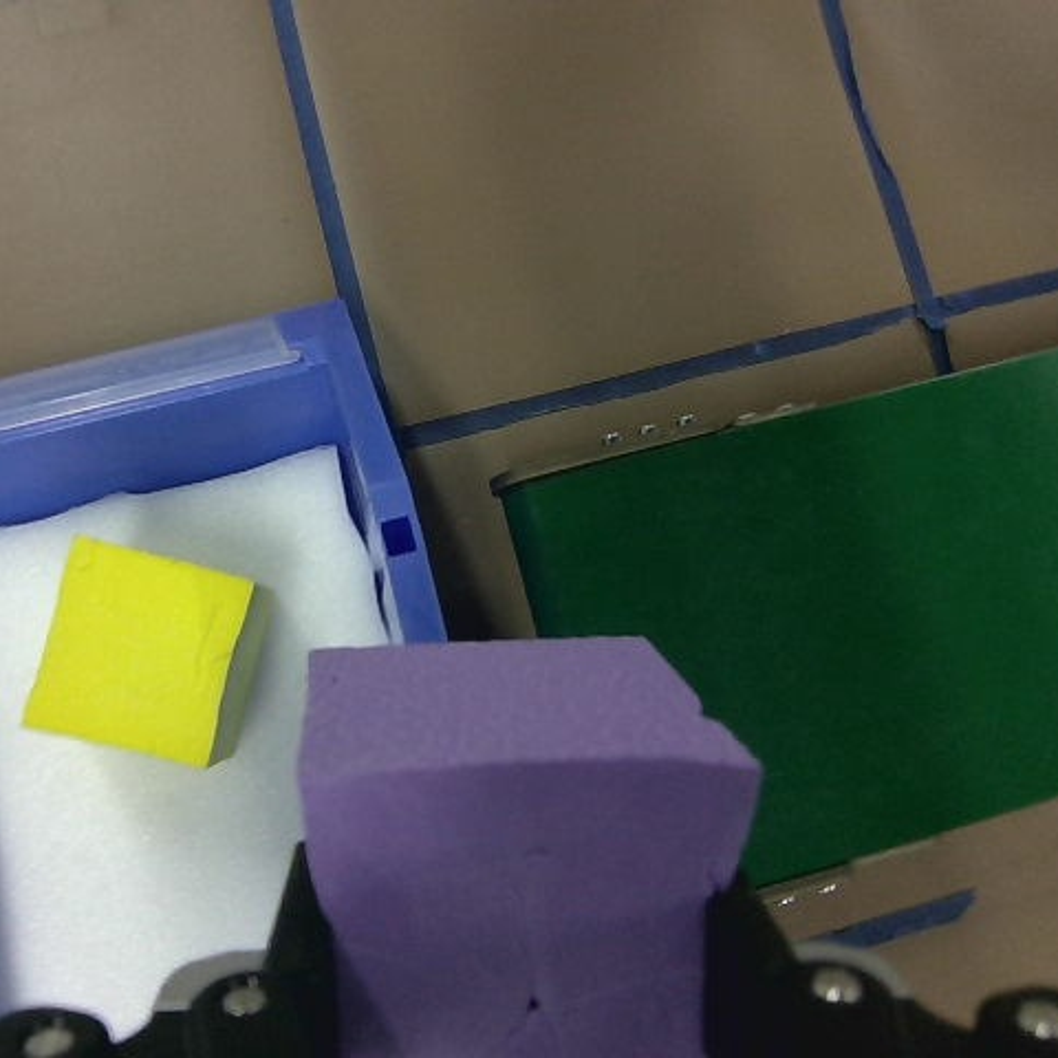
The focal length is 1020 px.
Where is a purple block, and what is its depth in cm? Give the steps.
Pixel: (532, 810)
Opposite edges: (309, 848), (741, 848)
Span in the image = 741 - 309 = 432 px
True span ≈ 5.9 cm
Distance = focal length × true span / span in the image = 1020 × 5.9 / 432 = 13.9 cm
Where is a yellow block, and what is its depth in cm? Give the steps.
Pixel: (144, 633)
Opposite edges: (120, 746), (164, 559)
Span in the image = √((164 - 120)² + (746 - 559)²) = 192 px
True span ≈ 5.9 cm
Distance = focal length × true span / span in the image = 1020 × 5.9 / 192 = 31.3 cm
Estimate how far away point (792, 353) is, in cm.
44.0
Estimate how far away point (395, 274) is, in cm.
44.2
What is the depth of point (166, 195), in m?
0.446
